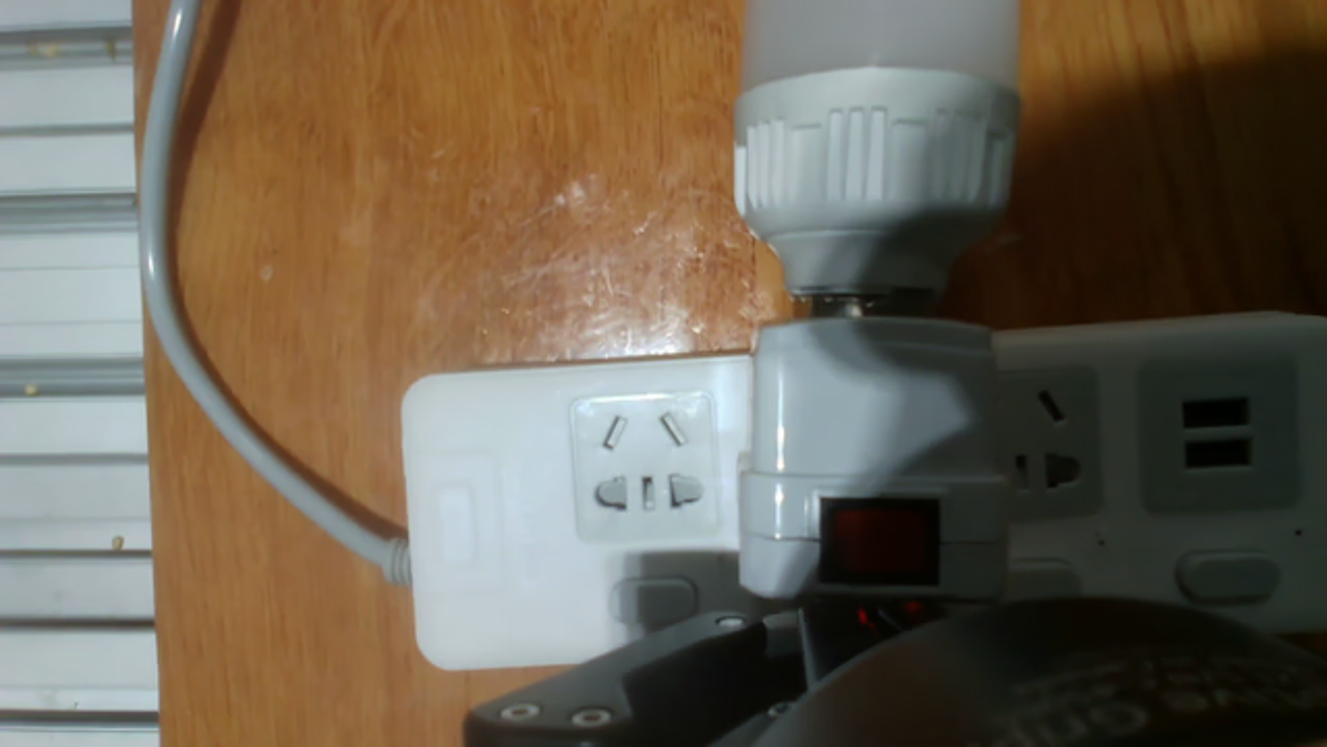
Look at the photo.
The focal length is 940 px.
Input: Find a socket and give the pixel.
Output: 647,461
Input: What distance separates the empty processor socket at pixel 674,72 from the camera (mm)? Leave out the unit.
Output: not in this picture
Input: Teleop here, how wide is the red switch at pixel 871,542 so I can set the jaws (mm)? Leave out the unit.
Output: 18
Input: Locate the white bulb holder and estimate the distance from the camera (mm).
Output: 871,478, 150 mm
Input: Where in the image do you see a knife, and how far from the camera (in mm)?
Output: not in this picture
